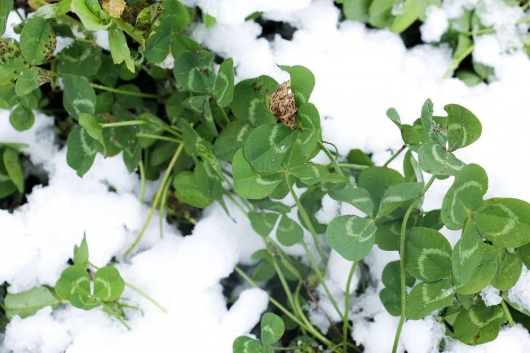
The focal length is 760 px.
how wide is the leaf with brown spots @ (37, 41), more than 1 inch? True or false?
false
If you measured straight from the leaf with brown spots @ (37, 41) to the trifoliate clover leaf @ (351, 236) with a ruler, what would you get (inches)? A rough figure will do. Say it as you would aloud.
six inches
Can u tell how long the spotted leaf @ (464, 195) is
In inches, please. A rough figure will do. Say it as you would aloud.
one inch
